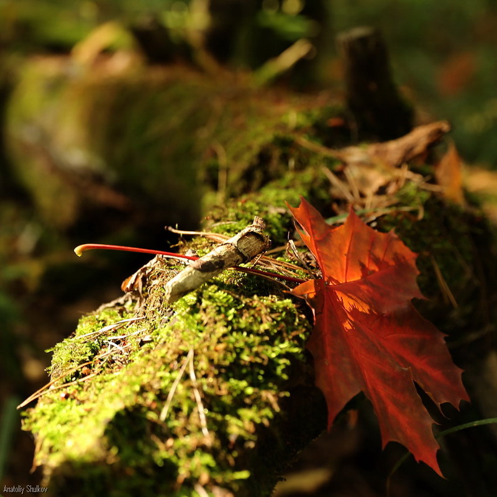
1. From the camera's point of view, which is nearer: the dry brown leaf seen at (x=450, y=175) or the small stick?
The small stick.
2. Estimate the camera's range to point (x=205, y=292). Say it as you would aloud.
Two hundred eighty-nine millimetres.
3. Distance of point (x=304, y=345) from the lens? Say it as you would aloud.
Two hundred eighty-six millimetres.
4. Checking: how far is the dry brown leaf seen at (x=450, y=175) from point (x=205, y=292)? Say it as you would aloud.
One hundred ninety-seven millimetres.
